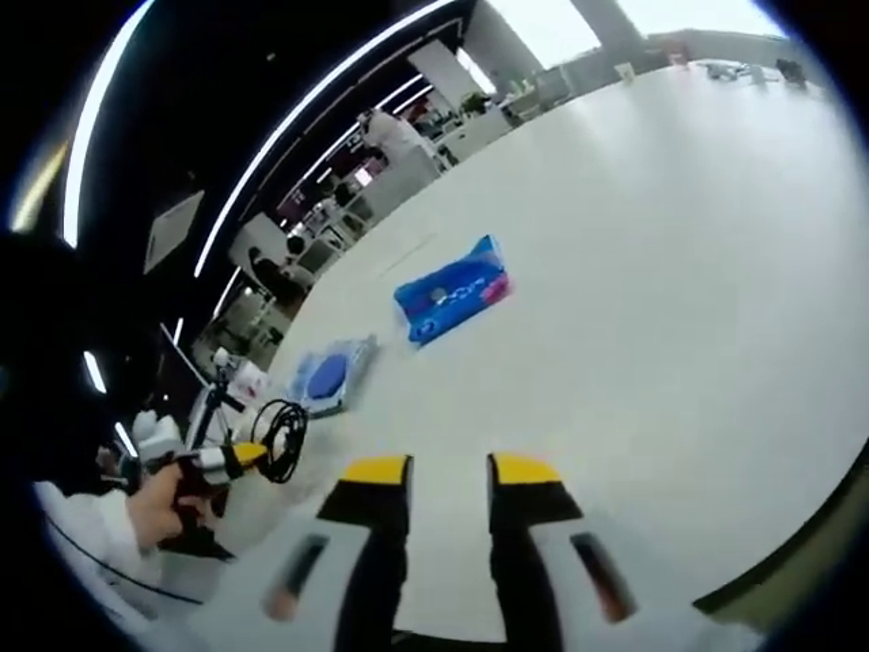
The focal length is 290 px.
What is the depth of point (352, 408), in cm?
32.5
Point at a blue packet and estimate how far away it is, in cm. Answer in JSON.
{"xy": [452, 290], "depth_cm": 32.0}
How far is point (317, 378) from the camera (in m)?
0.423
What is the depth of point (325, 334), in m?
0.586
